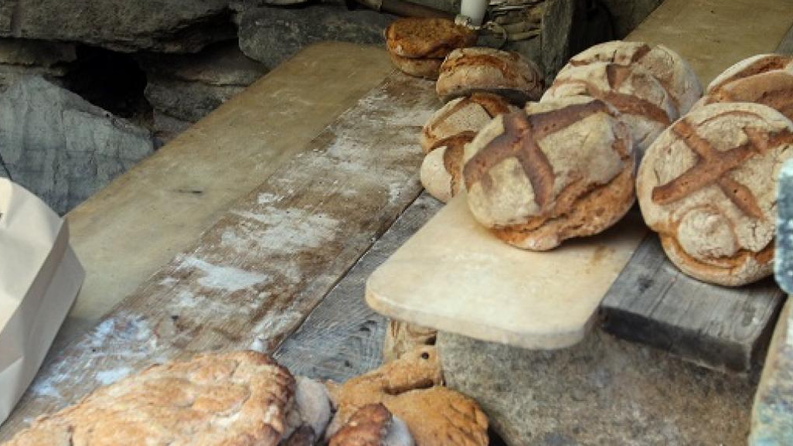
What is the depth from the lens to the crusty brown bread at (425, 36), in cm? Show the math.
Edges: (384, 38), (476, 38)
True size across the line of sight ≈ 22.0 cm
Size in pixels = 476 - 384 = 92 px
Focal length ≈ 1300 px
Distance = focal length * true size / size in pixels = 1300 * 22.0 / 92 = 310.9 cm
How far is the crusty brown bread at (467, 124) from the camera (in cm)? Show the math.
Edges: (423, 149), (498, 95)
True size across the line of sight ≈ 18.1 cm
Size in pixels = sqrt((498 - 423)^2 + (149 - 95)^2) = 92 px
Distance = focal length * true size / size in pixels = 1300 * 18.1 / 92 = 255.8 cm
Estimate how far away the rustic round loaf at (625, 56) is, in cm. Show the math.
Edges: (561, 68), (701, 94)
True size across the line of sight ≈ 22.0 cm
Size in pixels = sqrt((701 - 561)^2 + (94 - 68)^2) = 142 px
Distance = focal length * true size / size in pixels = 1300 * 22.0 / 142 = 201.4 cm
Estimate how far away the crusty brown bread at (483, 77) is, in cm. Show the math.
Edges: (435, 80), (543, 83)
True size across the line of sight ≈ 22.4 cm
Size in pixels = sqrt((543 - 435)^2 + (83 - 80)^2) = 108 px
Distance = focal length * true size / size in pixels = 1300 * 22.4 / 108 = 269.6 cm
